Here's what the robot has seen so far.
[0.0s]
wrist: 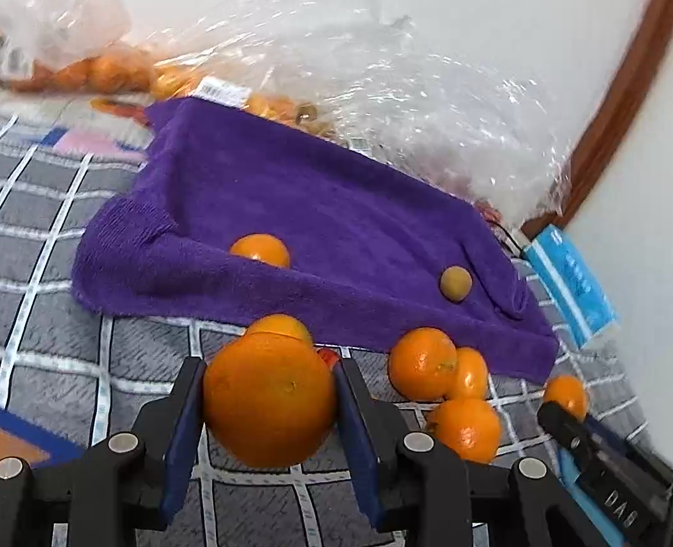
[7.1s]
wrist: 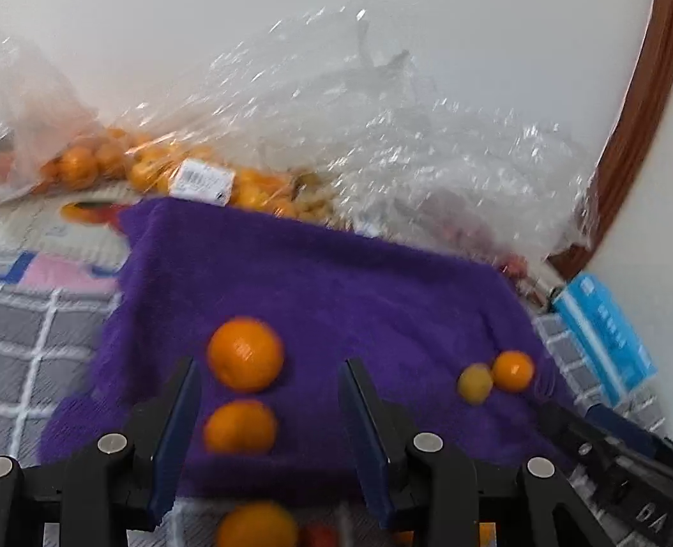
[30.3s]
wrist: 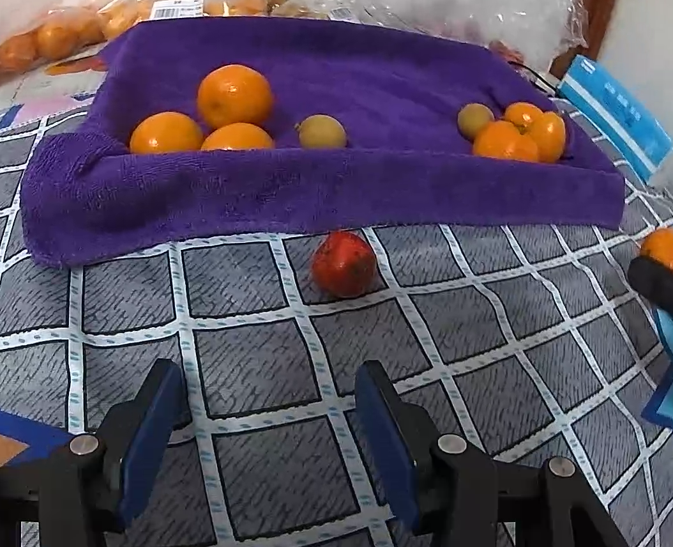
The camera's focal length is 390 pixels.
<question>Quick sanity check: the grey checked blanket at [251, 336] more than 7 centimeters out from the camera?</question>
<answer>Yes</answer>
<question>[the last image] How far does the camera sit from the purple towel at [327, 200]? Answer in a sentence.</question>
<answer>The distance from the camera to the purple towel at [327, 200] comes out to 15.8 centimeters.</answer>
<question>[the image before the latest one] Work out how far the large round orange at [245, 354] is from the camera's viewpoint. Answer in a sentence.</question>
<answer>The large round orange at [245, 354] sits 19.1 centimeters from the camera.</answer>
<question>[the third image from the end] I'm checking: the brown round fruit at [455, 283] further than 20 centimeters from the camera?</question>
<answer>Yes</answer>
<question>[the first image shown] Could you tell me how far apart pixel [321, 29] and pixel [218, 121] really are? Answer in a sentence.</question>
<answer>Between pixel [321, 29] and pixel [218, 121], the distance is 17.5 centimeters.</answer>
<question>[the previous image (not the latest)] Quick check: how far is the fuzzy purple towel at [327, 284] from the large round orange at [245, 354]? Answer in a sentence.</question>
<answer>The direct distance between the fuzzy purple towel at [327, 284] and the large round orange at [245, 354] works out to 13.3 centimeters.</answer>
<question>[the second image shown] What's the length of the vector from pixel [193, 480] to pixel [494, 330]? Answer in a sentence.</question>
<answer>Pixel [193, 480] and pixel [494, 330] sit about 29.3 centimeters from each other.</answer>
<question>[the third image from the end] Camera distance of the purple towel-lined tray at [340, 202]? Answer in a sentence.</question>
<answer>Looking through the camera, the purple towel-lined tray at [340, 202] is about 34.4 centimeters away.</answer>
